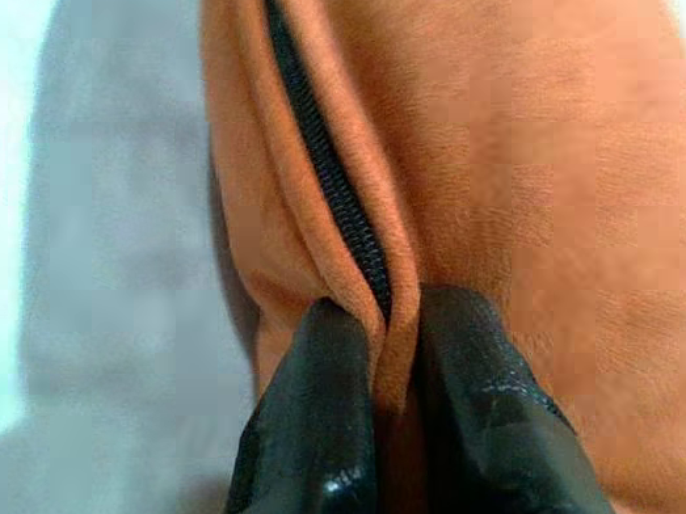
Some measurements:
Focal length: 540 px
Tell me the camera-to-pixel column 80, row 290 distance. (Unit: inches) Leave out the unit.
5.2

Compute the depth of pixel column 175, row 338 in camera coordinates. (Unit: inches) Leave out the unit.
5.5

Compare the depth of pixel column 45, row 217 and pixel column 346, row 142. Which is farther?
pixel column 45, row 217

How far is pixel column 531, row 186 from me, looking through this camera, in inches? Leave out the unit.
3.8

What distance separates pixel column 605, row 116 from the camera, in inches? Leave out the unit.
4.1

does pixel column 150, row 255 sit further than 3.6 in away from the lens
Yep

